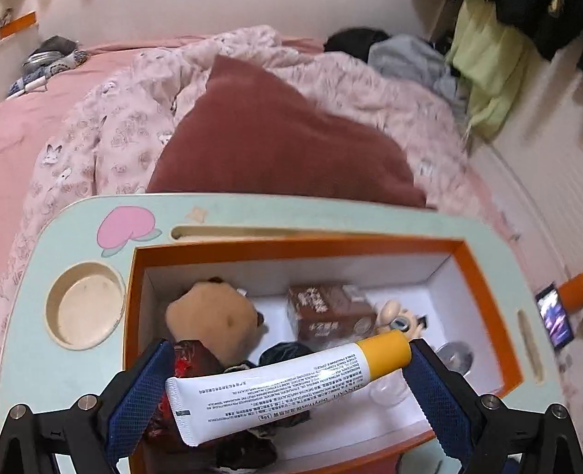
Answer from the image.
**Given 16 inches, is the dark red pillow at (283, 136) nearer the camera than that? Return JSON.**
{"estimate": true}

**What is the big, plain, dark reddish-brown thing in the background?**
It looks like a pillow or cushion.

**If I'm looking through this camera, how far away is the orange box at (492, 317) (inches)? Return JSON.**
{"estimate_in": 6.7}

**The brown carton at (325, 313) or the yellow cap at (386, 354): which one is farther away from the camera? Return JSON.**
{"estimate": "brown carton"}

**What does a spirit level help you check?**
Whether a surface is level

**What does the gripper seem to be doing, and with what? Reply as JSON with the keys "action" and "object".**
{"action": "holding it over an open bin, either putting it in or taking it out", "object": "white and yellow cylindrical container"}

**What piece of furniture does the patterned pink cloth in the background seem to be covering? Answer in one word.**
Bed

